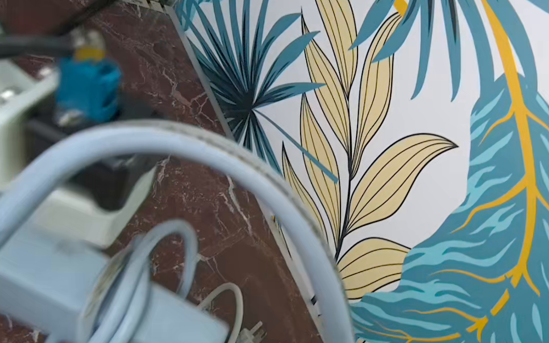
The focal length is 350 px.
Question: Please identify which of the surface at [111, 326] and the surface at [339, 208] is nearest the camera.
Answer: The surface at [111, 326]

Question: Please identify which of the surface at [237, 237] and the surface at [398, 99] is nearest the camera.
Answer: The surface at [398, 99]

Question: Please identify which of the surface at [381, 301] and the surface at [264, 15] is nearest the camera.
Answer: The surface at [381, 301]

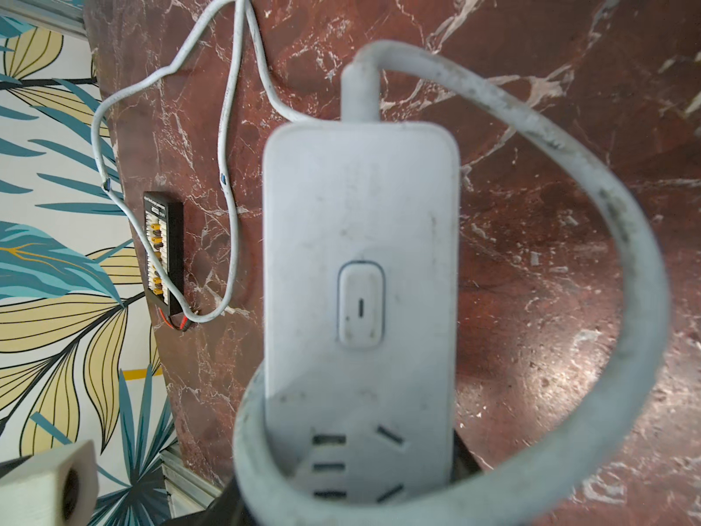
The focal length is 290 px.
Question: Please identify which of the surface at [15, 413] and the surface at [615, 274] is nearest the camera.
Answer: The surface at [615, 274]

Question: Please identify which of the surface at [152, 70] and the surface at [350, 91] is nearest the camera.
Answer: The surface at [350, 91]

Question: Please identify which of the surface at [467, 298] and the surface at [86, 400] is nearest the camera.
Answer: The surface at [467, 298]

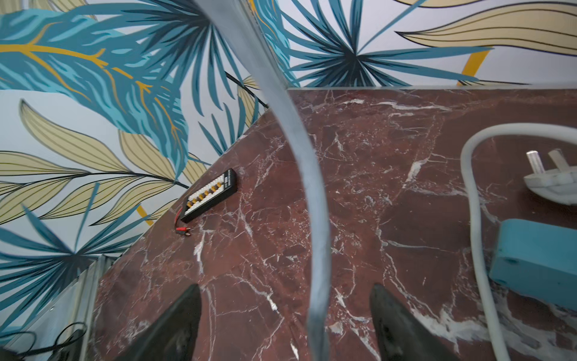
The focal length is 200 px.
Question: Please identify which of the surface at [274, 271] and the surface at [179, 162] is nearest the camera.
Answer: The surface at [274, 271]

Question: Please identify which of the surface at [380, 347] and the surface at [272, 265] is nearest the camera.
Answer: The surface at [380, 347]

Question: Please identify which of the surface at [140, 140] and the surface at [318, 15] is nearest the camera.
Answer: The surface at [318, 15]

